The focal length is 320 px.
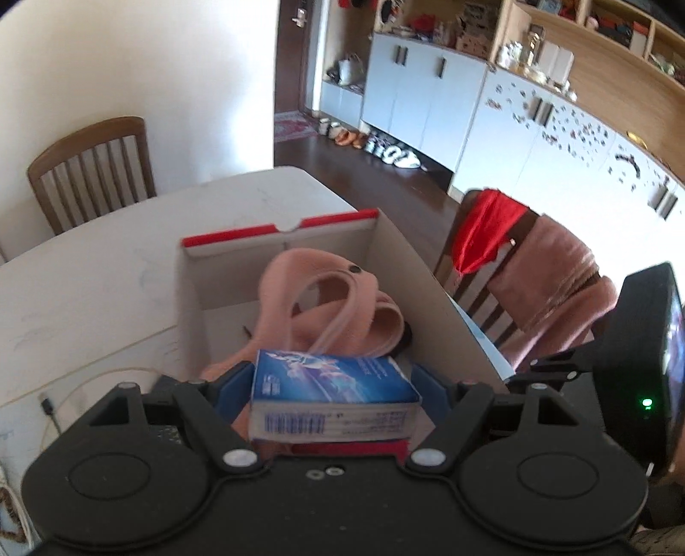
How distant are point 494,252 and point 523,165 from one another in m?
1.27

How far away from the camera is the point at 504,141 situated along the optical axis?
4.899ft

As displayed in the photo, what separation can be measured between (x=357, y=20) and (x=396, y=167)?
151.9 cm

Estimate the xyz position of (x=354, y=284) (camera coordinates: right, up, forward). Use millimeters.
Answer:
(15, 6, 262)

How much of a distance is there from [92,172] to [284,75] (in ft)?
7.62

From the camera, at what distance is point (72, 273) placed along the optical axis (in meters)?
0.35

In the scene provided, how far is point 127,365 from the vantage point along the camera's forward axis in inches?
11.31

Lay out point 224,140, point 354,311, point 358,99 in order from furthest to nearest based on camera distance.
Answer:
point 358,99
point 224,140
point 354,311

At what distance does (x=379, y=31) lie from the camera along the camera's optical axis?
1.78m

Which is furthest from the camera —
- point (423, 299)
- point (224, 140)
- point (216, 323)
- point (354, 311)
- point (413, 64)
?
point (413, 64)

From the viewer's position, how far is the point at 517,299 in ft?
1.90

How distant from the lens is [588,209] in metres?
1.24

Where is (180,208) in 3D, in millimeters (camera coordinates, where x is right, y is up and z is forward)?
(-256, 135, 467)

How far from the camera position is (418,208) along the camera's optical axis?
6.172ft

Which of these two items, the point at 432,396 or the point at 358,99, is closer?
the point at 432,396

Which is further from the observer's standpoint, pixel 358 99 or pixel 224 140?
pixel 358 99

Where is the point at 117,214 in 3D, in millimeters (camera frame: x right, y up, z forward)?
(-378, 131, 445)

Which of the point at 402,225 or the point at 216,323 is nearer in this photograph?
the point at 216,323

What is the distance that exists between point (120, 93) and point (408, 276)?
1.11 m

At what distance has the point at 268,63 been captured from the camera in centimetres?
98.8

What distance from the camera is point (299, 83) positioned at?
260.3 centimetres

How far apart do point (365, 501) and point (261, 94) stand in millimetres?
1348

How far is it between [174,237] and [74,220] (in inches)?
32.20
